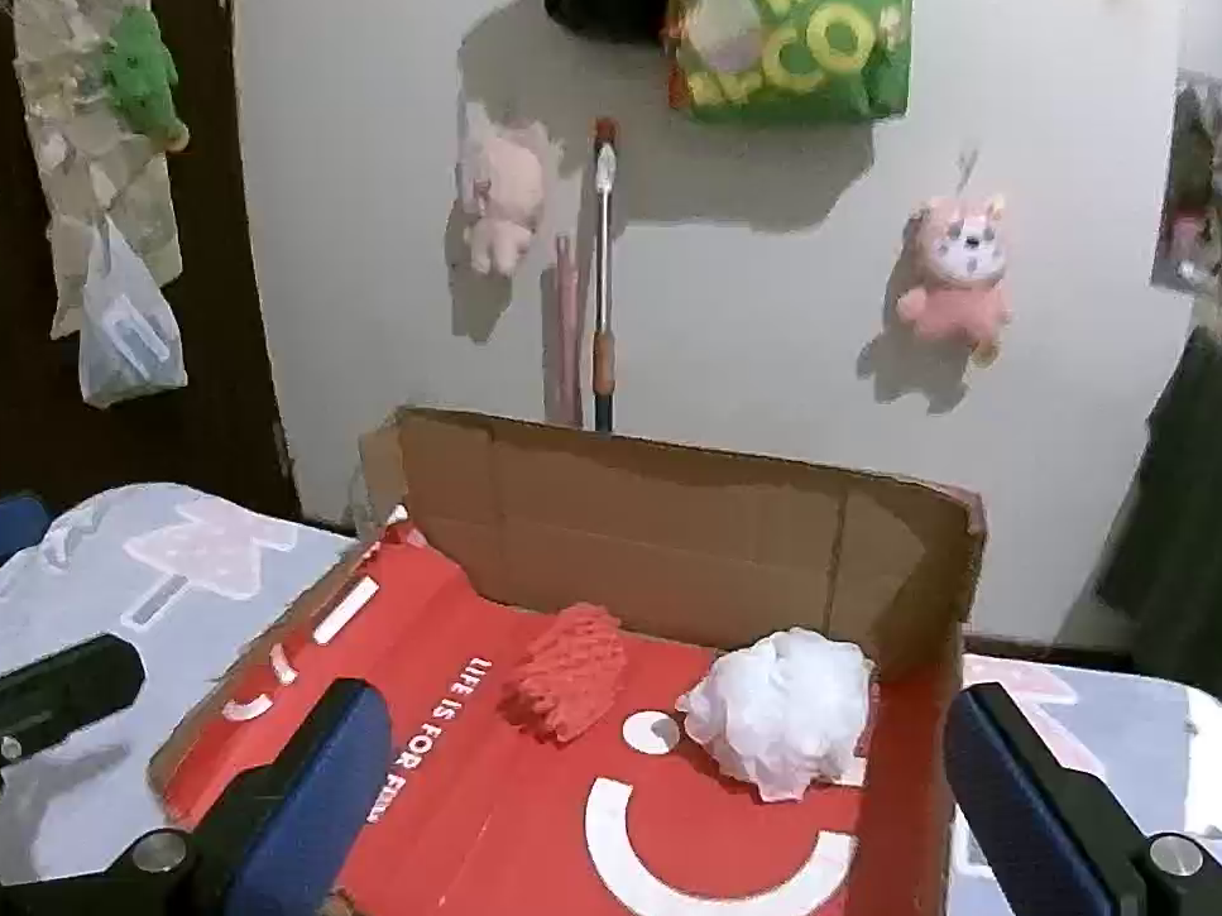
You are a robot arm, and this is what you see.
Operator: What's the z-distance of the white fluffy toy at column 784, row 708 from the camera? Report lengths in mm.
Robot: Approx. 364 mm
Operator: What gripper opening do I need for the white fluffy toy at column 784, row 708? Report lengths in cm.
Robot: Approx. 9.2 cm
